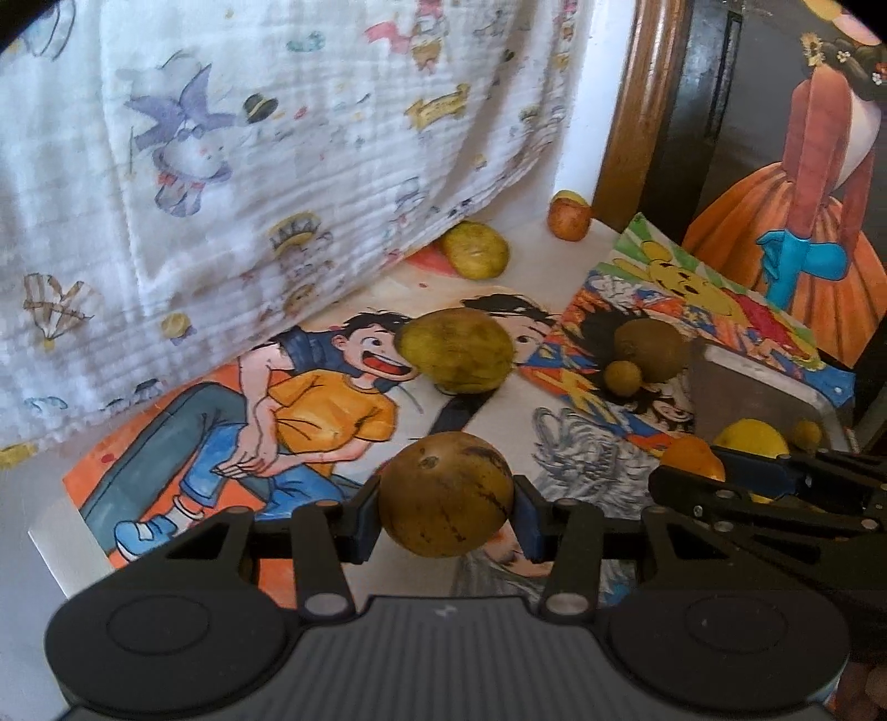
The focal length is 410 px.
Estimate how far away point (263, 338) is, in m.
0.232
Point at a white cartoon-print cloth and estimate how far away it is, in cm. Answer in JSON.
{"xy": [249, 166], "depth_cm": 15.6}
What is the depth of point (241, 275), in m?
0.182
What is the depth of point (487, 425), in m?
0.236
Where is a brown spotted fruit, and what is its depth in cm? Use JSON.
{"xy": [444, 492], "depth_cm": 12.5}
